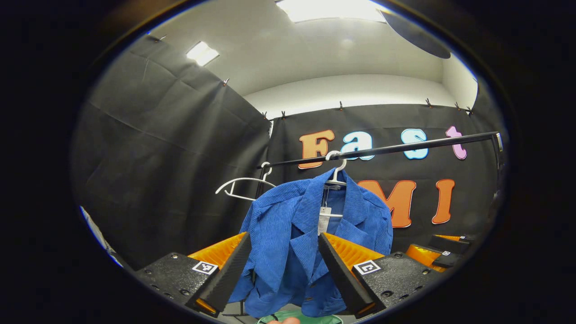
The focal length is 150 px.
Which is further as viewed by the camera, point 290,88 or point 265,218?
point 290,88

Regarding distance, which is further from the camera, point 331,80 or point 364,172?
point 331,80

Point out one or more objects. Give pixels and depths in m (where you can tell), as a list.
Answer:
- blue corduroy jacket [310, 243]: 0.262 m
- white hanger [336, 170]
- black rail [404, 147]: 0.234 m

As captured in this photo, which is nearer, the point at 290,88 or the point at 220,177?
the point at 220,177

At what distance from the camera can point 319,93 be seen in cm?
186.4

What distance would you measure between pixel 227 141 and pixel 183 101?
42.5cm

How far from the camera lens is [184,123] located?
23.83 inches

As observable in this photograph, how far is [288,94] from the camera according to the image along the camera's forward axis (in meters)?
2.13

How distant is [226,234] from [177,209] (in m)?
0.38

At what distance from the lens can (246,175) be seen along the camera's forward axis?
3.304 ft

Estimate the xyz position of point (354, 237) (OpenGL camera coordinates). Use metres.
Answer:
(0.151, -0.186, -0.255)

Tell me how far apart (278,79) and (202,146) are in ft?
7.10

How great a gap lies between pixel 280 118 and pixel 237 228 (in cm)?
113.4

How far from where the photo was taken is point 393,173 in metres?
0.65

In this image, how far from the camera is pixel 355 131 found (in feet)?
2.92

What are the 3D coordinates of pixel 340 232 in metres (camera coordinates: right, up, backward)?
(0.122, -0.177, -0.276)

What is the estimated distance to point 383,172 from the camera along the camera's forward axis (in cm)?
69.1

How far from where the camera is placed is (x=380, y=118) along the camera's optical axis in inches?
32.33
